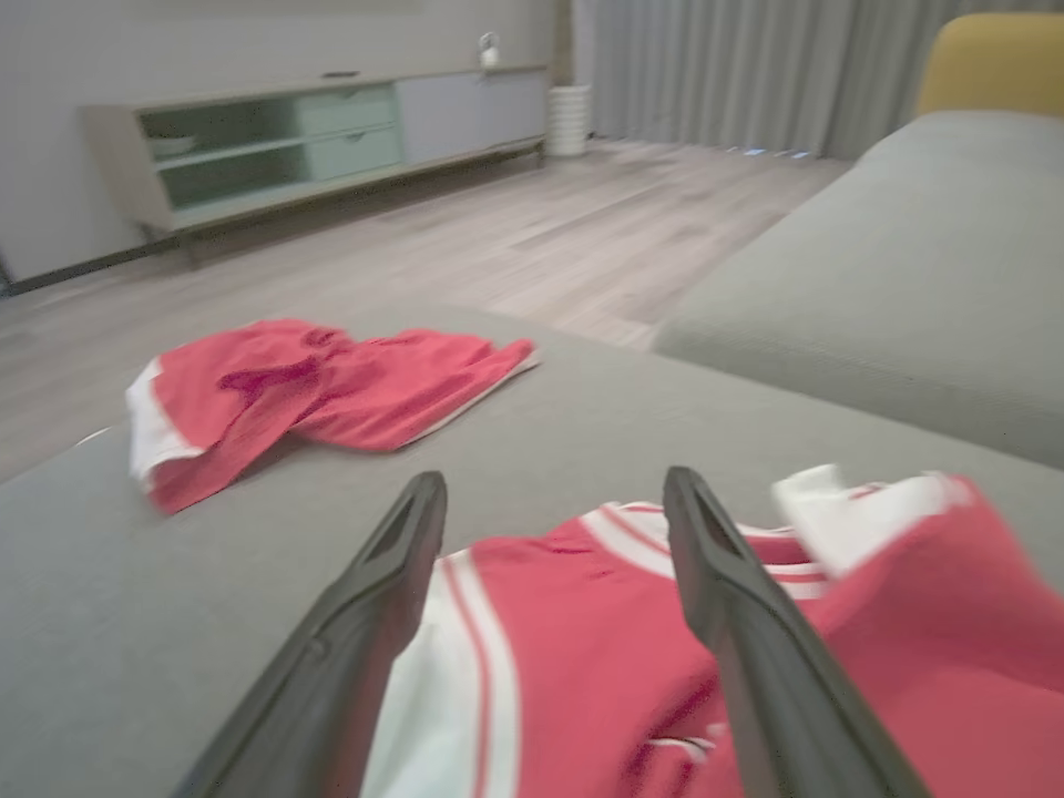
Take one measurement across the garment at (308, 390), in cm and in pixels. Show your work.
Actual size ≈ 24.9 cm
Edges: (133, 440), (486, 340)
Size in the image = √((486 − 133)² + (440 − 340)²) = 367 px
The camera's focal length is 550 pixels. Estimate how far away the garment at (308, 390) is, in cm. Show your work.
Depth = focal length × actual size ÷ size in the image = 550 × 24.9 ÷ 367 = 37.3 cm
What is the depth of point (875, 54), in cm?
276.6
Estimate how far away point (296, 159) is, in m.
2.013
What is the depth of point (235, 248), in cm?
202.4
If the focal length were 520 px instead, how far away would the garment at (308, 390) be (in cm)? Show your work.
Depth = focal length × actual size ÷ size in the image = 520 × 24.9 ÷ 367 = 35.3 cm
